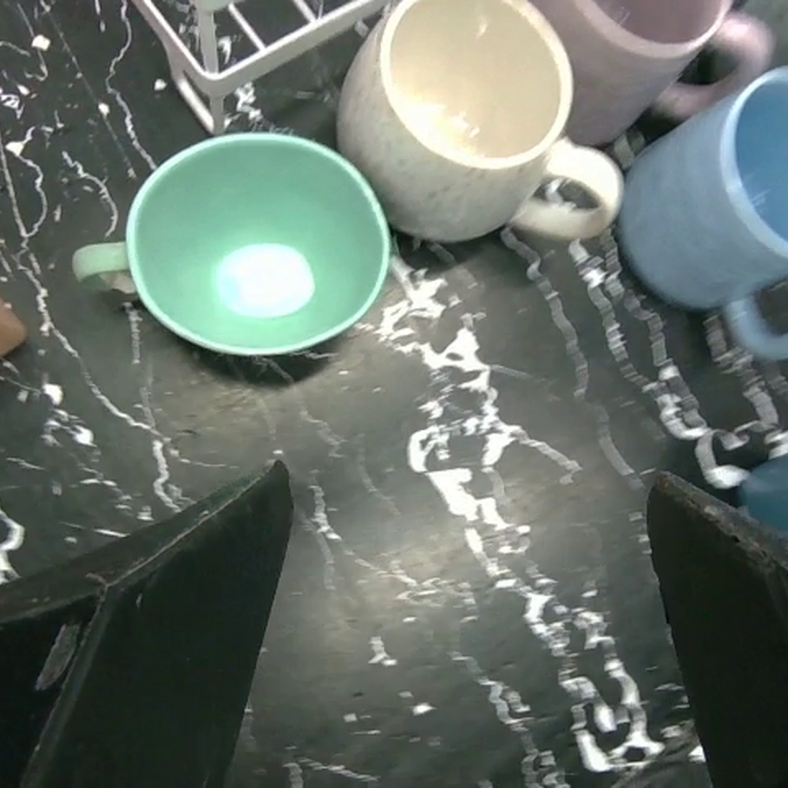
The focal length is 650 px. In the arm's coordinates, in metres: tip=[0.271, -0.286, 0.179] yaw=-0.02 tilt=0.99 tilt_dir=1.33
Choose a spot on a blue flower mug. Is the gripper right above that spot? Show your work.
Blue flower mug: at (746, 201)
Going straight down, the gripper lands at: (359, 465)
Error right in the image: about 0.155 m
Error up in the image: about 0.118 m
Image right, in the arm's axes = (cos(yaw), sin(yaw)) = (cos(-0.02), sin(-0.02)) = (1.000, -0.020)
Image up, in the arm's axes = (-sin(yaw), cos(yaw)) = (0.020, 1.000)
Move = error right * image right + error up * image up = 0.155 * (1.000, -0.020) + 0.118 * (0.020, 1.000) = (0.157, 0.115) m
Target = tip + move = (0.271, -0.286) + (0.157, 0.115) = (0.428, -0.171) m
Length of the move = sqrt(0.157^2 + 0.115^2) = 0.195 m
Lined up (within 0.02 m)? 0.195 >= 0.02, so no
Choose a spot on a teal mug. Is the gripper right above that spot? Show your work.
Teal mug: at (253, 247)
Going straight down, the gripper lands at: (359, 465)
Error right in the image: about -0.052 m
Error up in the image: about 0.098 m
Image right, in the arm's axes = (cos(yaw), sin(yaw)) = (cos(-0.02), sin(-0.02)) = (1.000, -0.020)
Image up, in the arm's axes = (-sin(yaw), cos(yaw)) = (0.020, 1.000)
Move = error right * image right + error up * image up = -0.052 * (1.000, -0.020) + 0.098 * (0.020, 1.000) = (-0.050, 0.099) m
Target = tip + move = (0.271, -0.286) + (-0.050, 0.099) = (0.221, -0.187) m
Length of the move = sqrt((-0.050)^2 + 0.099^2) = 0.111 m
Lined up (within 0.02 m)? 0.111 >= 0.02, so no
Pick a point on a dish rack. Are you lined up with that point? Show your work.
Dish rack: at (202, 86)
Going straight down, the gripper lands at: (359, 465)
Error right in the image: about -0.073 m
Error up in the image: about 0.148 m
Image right, in the arm's axes = (cos(yaw), sin(yaw)) = (cos(-0.02), sin(-0.02)) = (1.000, -0.020)
Image up, in the arm's axes = (-sin(yaw), cos(yaw)) = (0.020, 1.000)
Move = error right * image right + error up * image up = -0.073 * (1.000, -0.020) + 0.148 * (0.020, 1.000) = (-0.070, 0.149) m
Target = tip + move = (0.271, -0.286) + (-0.070, 0.149) = (0.201, -0.137) m
Length of the move = sqrt((-0.070)^2 + 0.149^2) = 0.165 m
Lined up (within 0.02 m)? 0.165 >= 0.02, so no
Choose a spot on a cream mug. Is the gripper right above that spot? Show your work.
Cream mug: at (458, 86)
Going straight down, the gripper lands at: (359, 465)
Error right in the image: about 0.030 m
Error up in the image: about 0.163 m
Image right, in the arm's axes = (cos(yaw), sin(yaw)) = (cos(-0.02), sin(-0.02)) = (1.000, -0.020)
Image up, in the arm's axes = (-sin(yaw), cos(yaw)) = (0.020, 1.000)
Move = error right * image right + error up * image up = 0.030 * (1.000, -0.020) + 0.163 * (0.020, 1.000) = (0.033, 0.162) m
Target = tip + move = (0.271, -0.286) + (0.033, 0.162) = (0.304, -0.124) m
Length of the move = sqrt(0.033^2 + 0.162^2) = 0.165 m
Lined up (within 0.02 m)? 0.165 >= 0.02, so no
